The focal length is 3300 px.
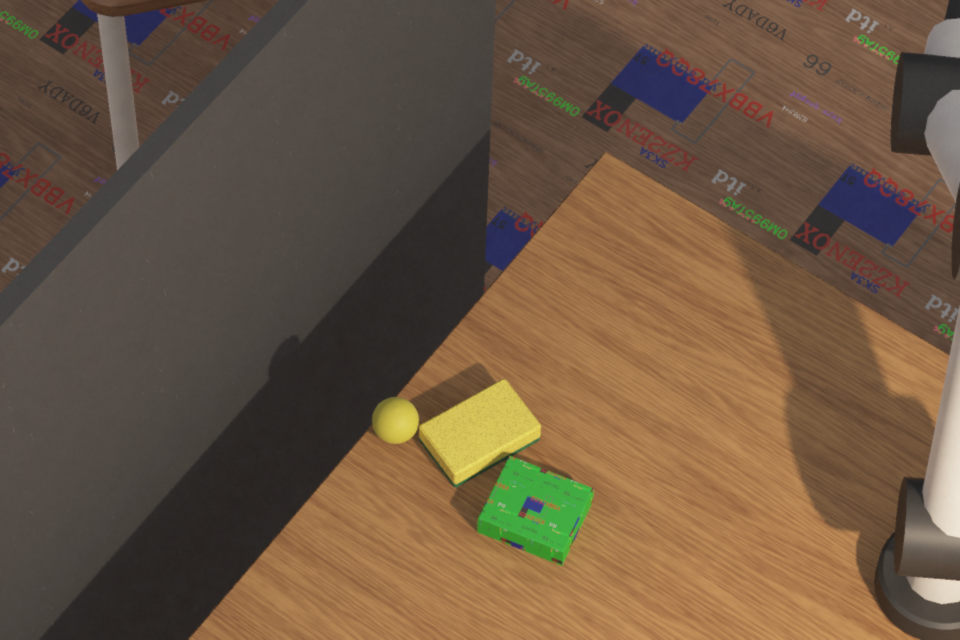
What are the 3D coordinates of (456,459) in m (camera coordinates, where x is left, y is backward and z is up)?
(0.021, -3.002, -0.127)

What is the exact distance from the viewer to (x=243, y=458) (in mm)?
3240

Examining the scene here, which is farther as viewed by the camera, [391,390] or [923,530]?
[391,390]

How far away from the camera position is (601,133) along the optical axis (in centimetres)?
397.7

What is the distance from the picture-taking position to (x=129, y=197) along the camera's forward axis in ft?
8.82

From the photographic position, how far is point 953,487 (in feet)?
9.18

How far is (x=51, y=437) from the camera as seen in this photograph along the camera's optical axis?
2811mm

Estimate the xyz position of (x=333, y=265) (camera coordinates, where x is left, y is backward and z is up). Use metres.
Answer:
(0.141, -3.170, 0.052)

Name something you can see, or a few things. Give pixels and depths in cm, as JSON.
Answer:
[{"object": "ball", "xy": [395, 420], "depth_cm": 300.6}, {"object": "box", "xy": [535, 510], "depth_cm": 297.4}]

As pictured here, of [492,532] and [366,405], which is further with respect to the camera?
[366,405]

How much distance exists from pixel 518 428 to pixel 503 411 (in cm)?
2.2

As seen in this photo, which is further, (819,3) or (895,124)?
(819,3)

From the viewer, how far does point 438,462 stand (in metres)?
3.02

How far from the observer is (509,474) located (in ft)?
9.82

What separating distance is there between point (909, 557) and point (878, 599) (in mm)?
121

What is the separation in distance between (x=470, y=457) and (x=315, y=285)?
26.6 centimetres

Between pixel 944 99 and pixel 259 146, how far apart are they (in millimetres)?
589

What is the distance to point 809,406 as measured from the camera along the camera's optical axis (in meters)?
3.07
